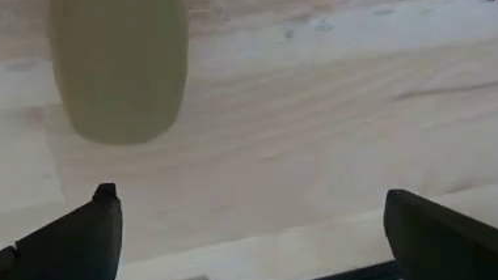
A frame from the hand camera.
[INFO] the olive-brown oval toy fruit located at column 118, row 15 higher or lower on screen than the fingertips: higher
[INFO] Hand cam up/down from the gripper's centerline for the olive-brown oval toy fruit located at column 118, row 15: up
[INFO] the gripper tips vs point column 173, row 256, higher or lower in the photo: higher
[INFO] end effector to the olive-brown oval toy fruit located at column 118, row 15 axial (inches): 3
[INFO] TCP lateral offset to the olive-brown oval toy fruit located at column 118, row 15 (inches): left: 2
